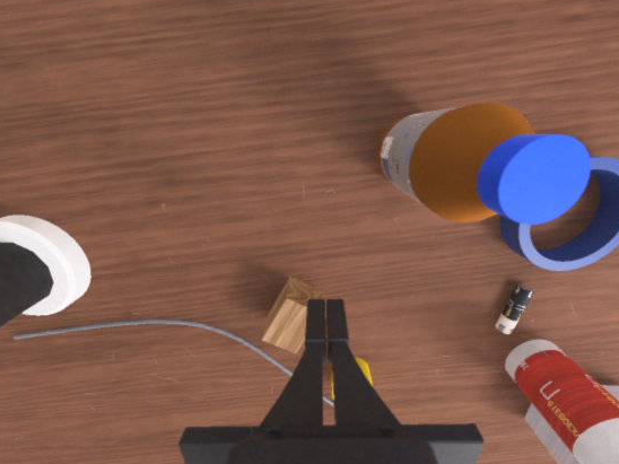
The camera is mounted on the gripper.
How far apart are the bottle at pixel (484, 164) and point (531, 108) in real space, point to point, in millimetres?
It comes to 161 millimetres.

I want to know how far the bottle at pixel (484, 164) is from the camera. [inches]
Close to 3.9 inches.

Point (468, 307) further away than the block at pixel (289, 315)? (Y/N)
Y.

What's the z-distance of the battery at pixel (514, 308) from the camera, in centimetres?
About 24.8 centimetres.

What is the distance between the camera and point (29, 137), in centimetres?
Roughly 21.7 centimetres from the viewpoint.

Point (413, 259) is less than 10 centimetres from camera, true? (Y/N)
N.

